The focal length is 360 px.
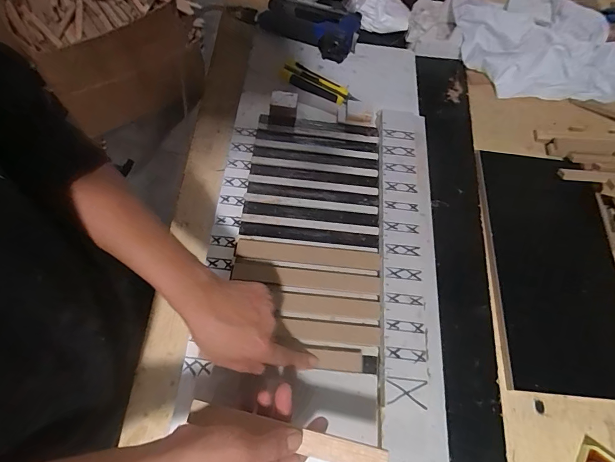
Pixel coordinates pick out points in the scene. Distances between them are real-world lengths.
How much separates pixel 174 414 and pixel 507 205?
0.544 meters

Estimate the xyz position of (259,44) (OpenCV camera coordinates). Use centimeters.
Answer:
(-8.4, -32.8, 62.7)

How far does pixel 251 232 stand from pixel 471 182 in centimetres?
35.4

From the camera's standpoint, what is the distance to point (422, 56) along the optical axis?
2.219 ft

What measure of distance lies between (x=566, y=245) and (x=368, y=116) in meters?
0.346

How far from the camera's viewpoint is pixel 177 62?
1.287m

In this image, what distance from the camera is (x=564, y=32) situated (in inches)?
26.30

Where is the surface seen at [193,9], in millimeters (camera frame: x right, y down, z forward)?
(-443, -863, 1385)

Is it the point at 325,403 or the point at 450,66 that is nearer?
the point at 325,403

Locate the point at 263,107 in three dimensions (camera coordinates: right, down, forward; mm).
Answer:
(-70, -198, 572)

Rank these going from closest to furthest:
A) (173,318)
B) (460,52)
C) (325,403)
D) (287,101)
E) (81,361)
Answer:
(81,361), (325,403), (173,318), (287,101), (460,52)

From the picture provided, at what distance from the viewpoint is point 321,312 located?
43.0 cm

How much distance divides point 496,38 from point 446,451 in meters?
0.683

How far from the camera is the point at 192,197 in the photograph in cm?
52.2

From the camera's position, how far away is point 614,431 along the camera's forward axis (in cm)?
43.2

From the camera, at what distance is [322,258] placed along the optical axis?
458 millimetres

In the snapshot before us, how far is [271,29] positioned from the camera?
2.130 ft

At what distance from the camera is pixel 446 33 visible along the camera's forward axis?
2.235 feet

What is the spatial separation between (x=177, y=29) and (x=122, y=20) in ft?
0.562

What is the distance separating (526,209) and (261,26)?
549 mm

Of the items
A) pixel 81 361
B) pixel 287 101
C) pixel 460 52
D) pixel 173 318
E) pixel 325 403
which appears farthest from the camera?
pixel 460 52

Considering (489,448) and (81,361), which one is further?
(489,448)

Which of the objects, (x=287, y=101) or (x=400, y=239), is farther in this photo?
(x=287, y=101)
